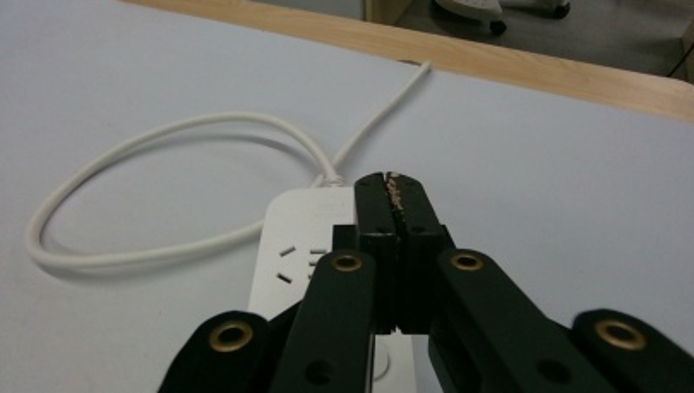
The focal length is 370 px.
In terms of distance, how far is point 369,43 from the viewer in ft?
1.185

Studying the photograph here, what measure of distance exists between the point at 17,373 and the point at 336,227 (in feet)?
0.571

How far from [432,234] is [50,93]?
38.1 centimetres

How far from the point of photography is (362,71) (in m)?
0.314

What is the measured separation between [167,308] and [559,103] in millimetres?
285

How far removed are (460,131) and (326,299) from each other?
215 millimetres

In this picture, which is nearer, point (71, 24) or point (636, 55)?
point (71, 24)

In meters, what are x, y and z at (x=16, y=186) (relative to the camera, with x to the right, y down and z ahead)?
(-0.218, -0.007, 0.247)

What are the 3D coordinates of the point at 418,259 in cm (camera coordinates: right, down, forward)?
(1.5, 1.4, 7.9)

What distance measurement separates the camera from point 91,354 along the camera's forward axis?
16.8 cm

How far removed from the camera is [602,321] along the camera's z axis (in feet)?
0.196

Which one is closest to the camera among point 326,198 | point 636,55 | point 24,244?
point 326,198

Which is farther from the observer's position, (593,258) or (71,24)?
(71,24)

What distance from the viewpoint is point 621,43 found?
4.044ft

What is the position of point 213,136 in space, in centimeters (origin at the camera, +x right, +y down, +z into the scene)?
(-9.5, -4.3, 26.7)

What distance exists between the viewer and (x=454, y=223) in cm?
20.3

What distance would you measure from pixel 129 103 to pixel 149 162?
0.282 ft

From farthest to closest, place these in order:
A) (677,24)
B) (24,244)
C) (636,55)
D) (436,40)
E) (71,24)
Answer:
(677,24) > (636,55) > (71,24) > (436,40) > (24,244)

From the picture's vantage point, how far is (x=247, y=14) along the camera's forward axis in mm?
426

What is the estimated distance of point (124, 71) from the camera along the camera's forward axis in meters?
0.342

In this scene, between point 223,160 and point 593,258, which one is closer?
point 593,258

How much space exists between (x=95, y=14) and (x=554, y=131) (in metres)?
0.503

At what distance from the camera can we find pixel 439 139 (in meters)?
0.250
